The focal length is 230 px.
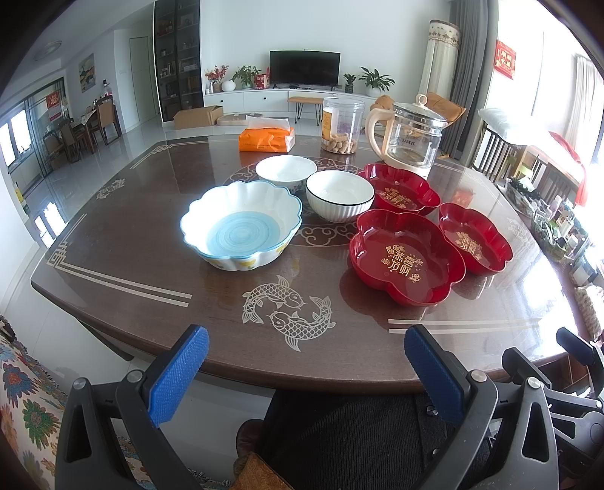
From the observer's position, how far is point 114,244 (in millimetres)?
330

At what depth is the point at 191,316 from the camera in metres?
0.258

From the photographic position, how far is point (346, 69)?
2.086 metres

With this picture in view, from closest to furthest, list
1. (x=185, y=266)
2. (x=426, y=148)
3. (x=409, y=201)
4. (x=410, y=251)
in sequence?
1. (x=185, y=266)
2. (x=410, y=251)
3. (x=409, y=201)
4. (x=426, y=148)

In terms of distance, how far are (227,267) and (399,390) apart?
257mm

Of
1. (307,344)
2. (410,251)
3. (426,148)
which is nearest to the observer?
(307,344)

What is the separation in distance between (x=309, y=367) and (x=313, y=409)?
0.065 meters

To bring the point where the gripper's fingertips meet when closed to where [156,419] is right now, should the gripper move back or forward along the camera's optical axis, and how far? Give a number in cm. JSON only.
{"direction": "back", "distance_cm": 7.8}

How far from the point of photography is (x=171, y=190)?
446 millimetres

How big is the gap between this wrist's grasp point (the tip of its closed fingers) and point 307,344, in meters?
0.129

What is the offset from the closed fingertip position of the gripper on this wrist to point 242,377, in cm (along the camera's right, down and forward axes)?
(-6.8, 9.4, 9.4)

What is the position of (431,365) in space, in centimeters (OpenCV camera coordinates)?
(5.2, 4.4, 7.8)

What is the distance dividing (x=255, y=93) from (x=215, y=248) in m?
2.900

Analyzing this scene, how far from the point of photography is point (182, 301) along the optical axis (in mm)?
270

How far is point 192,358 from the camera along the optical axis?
8.6 centimetres

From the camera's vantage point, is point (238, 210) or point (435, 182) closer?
point (238, 210)

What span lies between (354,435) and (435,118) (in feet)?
2.096

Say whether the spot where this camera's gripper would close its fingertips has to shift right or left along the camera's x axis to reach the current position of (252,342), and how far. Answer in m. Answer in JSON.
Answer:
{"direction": "left", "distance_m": 0.059}

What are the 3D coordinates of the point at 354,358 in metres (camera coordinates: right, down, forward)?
(0.054, 0.109, 0.236)

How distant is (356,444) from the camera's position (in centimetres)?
18.2

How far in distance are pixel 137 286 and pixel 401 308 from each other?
0.375 m

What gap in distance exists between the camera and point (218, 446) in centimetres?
54.4

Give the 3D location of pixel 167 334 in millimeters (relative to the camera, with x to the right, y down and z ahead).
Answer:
(-168, 92, 237)

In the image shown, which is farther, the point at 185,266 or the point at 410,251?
the point at 410,251

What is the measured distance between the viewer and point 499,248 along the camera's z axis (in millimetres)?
342

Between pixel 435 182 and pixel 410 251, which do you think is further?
pixel 435 182

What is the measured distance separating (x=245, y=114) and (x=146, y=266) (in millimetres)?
2866
